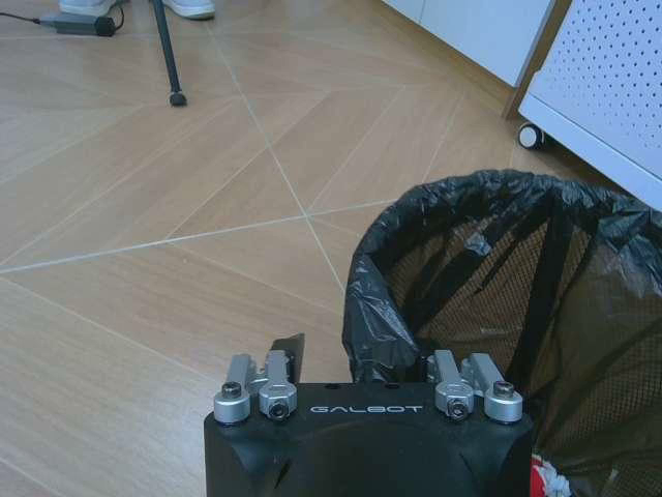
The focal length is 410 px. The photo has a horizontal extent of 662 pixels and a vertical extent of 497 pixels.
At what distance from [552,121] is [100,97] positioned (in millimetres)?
879

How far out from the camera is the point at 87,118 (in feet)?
2.448

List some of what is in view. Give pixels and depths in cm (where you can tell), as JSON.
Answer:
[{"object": "trash bin", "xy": [497, 300]}, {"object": "white perforated appliance", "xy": [611, 83], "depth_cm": 64.9}]

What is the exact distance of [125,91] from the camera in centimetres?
83.0

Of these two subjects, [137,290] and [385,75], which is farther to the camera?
[385,75]

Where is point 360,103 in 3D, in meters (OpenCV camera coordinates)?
(0.061, -0.338, 0.905)

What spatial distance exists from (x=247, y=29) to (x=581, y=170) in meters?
0.946

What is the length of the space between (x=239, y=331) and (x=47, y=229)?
31.5 centimetres

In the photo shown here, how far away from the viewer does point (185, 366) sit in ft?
1.383

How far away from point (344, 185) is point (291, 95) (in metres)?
0.340

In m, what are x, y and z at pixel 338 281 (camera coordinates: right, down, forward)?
(0.008, 0.034, 0.526)

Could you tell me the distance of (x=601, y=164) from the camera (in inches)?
27.30

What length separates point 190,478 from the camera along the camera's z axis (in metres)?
0.349

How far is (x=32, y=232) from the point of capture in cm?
53.6

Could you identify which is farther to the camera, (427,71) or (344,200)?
(427,71)

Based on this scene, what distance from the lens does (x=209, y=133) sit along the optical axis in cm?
75.1

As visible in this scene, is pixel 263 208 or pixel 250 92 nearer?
pixel 263 208

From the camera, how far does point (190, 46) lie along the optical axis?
3.376 feet
